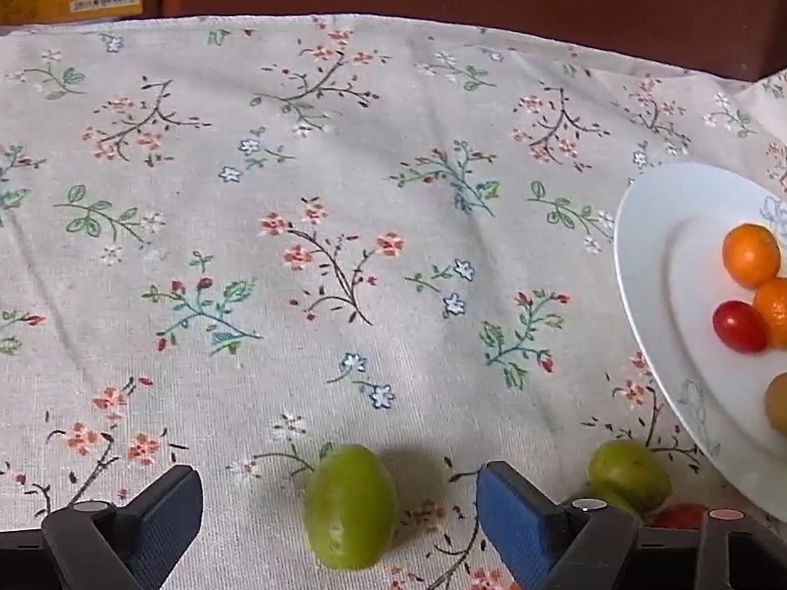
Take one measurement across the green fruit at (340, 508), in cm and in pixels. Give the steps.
Actual span ≈ 2.6 cm
Edges: (303, 508), (397, 508)
Span in the image = 397 − 303 = 94 px
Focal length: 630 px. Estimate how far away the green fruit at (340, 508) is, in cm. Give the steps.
Depth = focal length × actual span / span in the image = 630 × 2.6 / 94 = 17.4 cm
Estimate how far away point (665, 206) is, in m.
0.278
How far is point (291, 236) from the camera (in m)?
0.242
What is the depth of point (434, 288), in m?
0.236
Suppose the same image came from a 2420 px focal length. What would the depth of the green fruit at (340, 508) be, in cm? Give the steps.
Depth = focal length × actual span / span in the image = 2420 × 2.6 / 94 = 66.9 cm
